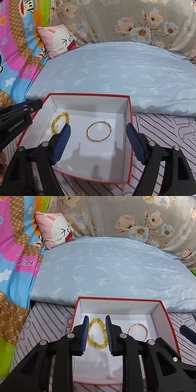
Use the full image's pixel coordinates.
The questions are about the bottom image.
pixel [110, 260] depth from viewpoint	43.7 cm
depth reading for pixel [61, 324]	22.6 cm
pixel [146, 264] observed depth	47.4 cm
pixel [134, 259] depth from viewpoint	49.3 cm
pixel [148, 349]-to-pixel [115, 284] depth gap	25.2 cm
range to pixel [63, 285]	28.5 cm
